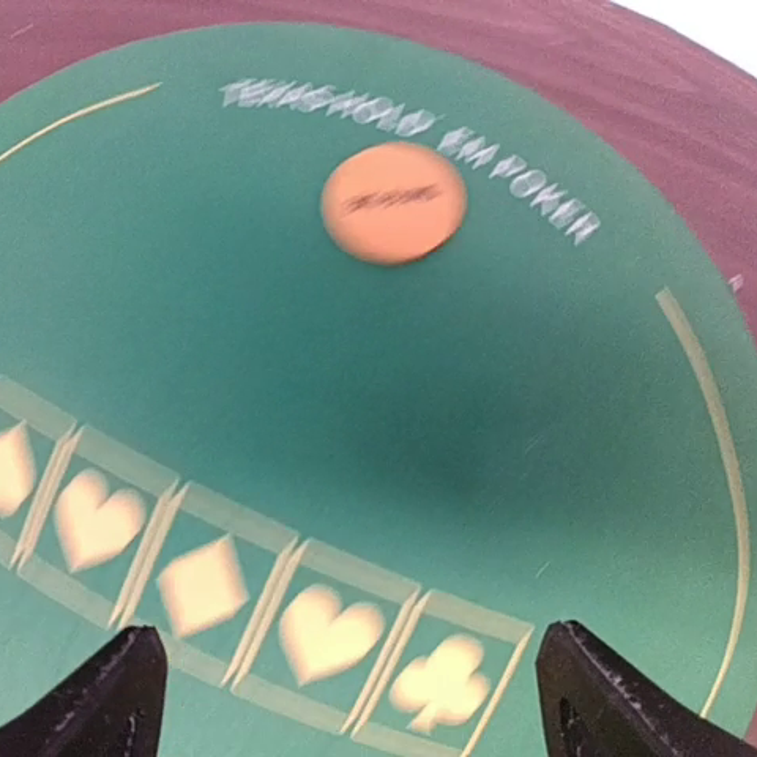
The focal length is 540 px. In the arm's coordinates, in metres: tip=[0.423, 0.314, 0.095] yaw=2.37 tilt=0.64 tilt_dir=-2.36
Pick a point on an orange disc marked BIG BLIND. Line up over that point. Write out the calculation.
Orange disc marked BIG BLIND: at (393, 197)
Spot straight below the gripper: (349, 592)
Gap right in the picture ≈ 0.019 m
Gap up in the picture ≈ 0.141 m
Picture right, in the arm's axes = (cos(yaw), sin(yaw)) = (cos(2.37), sin(2.37)) = (-0.717, 0.697)
Picture up, in the arm's axes = (-sin(yaw), cos(yaw)) = (-0.697, -0.717)
Move = gap right × picture right + gap up × picture up = 0.019 × (-0.717, 0.697) + 0.141 × (-0.697, -0.717) = (-0.112, -0.088) m
New position = tip + move = (0.423, 0.314) + (-0.112, -0.088) = (0.311, 0.226) m
Length of the move = √((-0.112)² + (-0.088)²) = 0.142 m
Lined up to begin with (within 0.02 m)? 0.142 ≥ 0.02, so no
